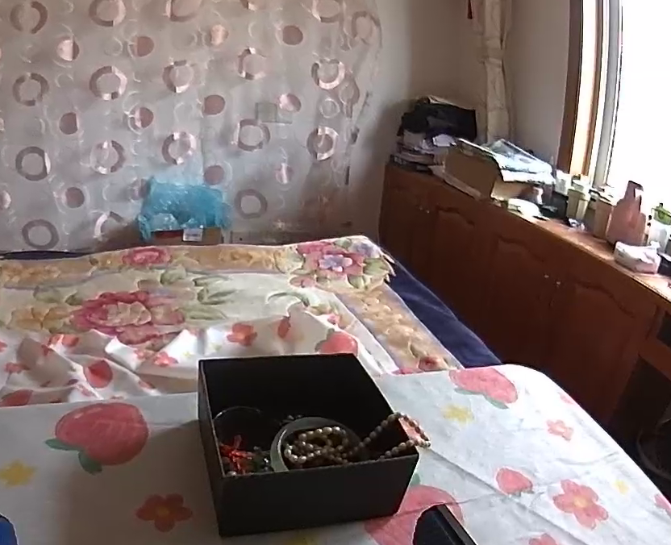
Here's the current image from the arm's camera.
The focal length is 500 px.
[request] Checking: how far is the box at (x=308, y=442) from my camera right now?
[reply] around 0.34 m
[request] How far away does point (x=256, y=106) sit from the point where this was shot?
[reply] around 2.07 m
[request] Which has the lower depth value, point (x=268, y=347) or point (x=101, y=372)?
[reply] point (x=101, y=372)
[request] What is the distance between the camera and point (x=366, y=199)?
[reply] around 2.43 m
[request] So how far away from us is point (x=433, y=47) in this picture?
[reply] around 2.29 m
